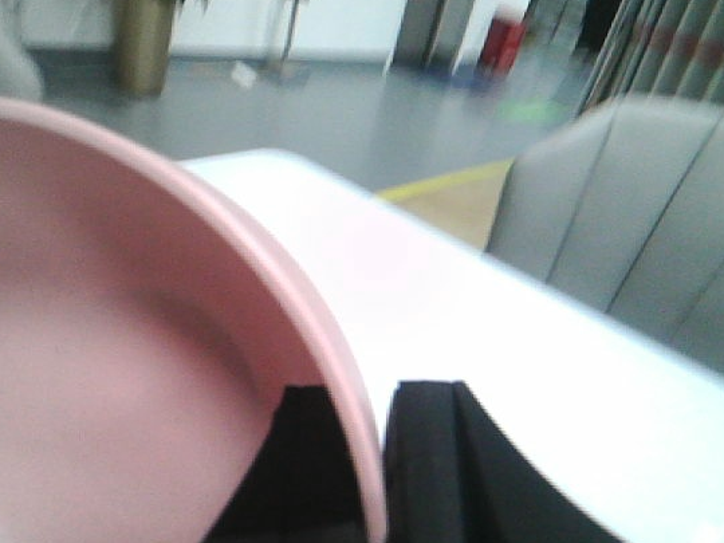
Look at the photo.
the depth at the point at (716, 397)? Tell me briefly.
From the lens, the point at (716, 397) is about 61.1 centimeters away.

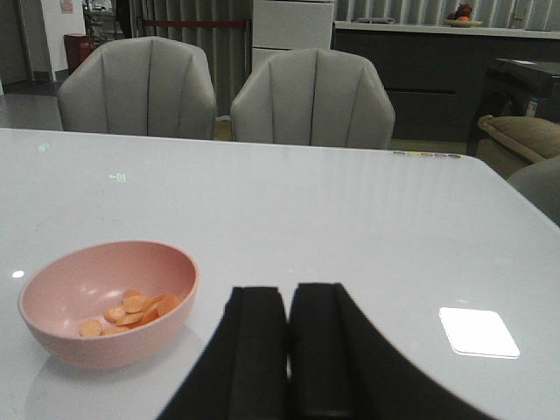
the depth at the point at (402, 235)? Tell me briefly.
From the lens, the point at (402, 235) is about 56.3 centimeters away.

